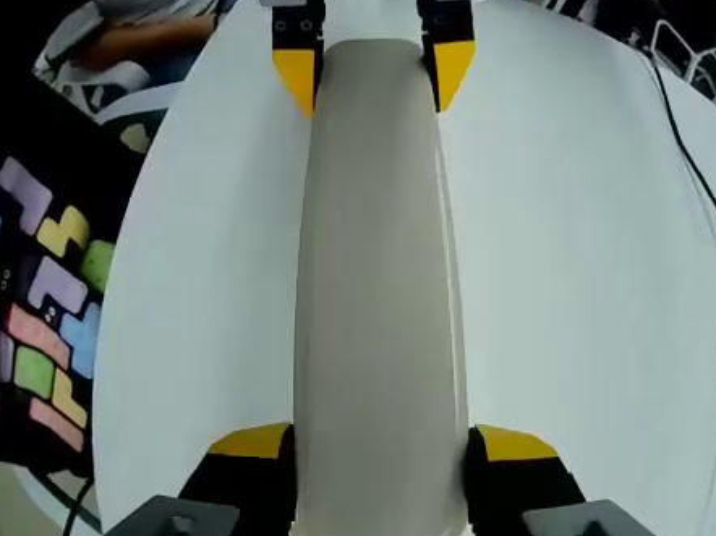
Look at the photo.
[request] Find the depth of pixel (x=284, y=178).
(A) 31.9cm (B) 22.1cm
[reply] B
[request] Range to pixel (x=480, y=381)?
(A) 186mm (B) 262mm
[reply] A
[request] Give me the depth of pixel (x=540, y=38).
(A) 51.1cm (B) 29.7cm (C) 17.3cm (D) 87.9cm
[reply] B
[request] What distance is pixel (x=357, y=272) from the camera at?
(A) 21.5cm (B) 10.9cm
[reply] B
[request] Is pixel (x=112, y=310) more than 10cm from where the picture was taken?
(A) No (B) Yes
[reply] B
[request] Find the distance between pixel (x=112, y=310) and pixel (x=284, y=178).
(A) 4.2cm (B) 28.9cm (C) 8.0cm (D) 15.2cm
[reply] D
